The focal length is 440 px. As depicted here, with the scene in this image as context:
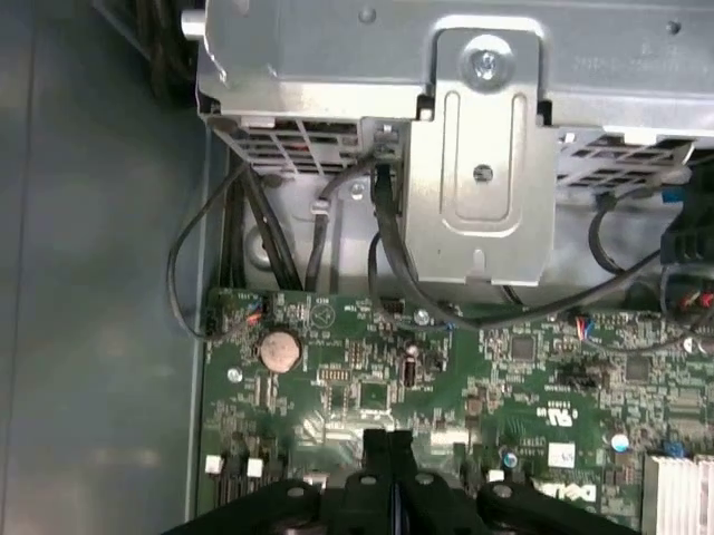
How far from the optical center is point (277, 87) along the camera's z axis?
149 millimetres

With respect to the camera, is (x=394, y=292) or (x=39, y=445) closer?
(x=39, y=445)

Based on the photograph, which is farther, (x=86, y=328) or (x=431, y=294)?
(x=431, y=294)

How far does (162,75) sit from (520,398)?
8.41 inches

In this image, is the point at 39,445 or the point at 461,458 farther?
the point at 461,458

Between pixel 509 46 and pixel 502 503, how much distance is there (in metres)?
0.135

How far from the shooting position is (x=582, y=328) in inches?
8.03

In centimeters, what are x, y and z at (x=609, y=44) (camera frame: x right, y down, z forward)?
(8.4, -7.5, 14.3)

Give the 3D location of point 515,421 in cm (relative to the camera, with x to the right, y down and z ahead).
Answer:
(8.2, 7.6, 22.3)

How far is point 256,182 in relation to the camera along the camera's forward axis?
23.2 cm

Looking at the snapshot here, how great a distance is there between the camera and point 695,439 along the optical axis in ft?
0.719

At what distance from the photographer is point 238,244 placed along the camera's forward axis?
24.3cm

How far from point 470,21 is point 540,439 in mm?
193

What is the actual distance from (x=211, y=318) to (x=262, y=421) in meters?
0.060

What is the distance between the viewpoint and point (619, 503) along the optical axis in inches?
8.67

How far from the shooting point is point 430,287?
0.232 metres

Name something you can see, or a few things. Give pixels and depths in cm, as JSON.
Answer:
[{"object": "silver drive cage", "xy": [480, 167], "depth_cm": 14.6}]

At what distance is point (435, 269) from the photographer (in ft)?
0.474
